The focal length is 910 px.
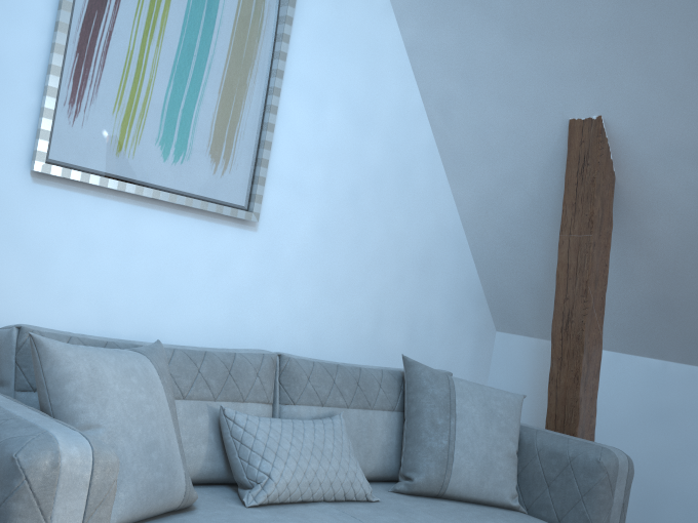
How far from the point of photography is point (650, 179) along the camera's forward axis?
371 cm

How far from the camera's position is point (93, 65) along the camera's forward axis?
3085 millimetres

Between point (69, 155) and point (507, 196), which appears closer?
point (69, 155)

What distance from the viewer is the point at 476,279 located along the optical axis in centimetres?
470

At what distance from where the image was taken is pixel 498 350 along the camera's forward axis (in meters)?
4.83

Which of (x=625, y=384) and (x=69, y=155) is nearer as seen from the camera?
(x=69, y=155)

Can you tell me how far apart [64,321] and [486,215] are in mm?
2153

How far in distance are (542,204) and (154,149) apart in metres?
1.81

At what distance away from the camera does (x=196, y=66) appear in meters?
3.37

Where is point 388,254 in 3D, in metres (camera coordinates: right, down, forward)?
(0.18, -0.03, 4.23)

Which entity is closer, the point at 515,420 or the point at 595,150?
the point at 515,420

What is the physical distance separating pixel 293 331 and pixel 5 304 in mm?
1279

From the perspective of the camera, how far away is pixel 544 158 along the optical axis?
401 centimetres

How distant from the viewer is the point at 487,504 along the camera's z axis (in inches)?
127

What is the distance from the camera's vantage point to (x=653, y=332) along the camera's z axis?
414cm

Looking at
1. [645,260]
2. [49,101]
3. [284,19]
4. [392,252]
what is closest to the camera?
[49,101]

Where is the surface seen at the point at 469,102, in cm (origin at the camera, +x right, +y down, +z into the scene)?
(53, -71, 411)

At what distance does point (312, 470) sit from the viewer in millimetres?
2753

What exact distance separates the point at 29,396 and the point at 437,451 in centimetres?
145

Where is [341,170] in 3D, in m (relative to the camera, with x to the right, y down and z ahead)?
(-0.03, -0.39, 3.98)

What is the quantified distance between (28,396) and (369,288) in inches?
80.0

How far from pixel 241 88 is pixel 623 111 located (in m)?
1.49

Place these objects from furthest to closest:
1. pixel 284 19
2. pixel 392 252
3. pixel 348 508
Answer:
pixel 392 252 > pixel 284 19 > pixel 348 508
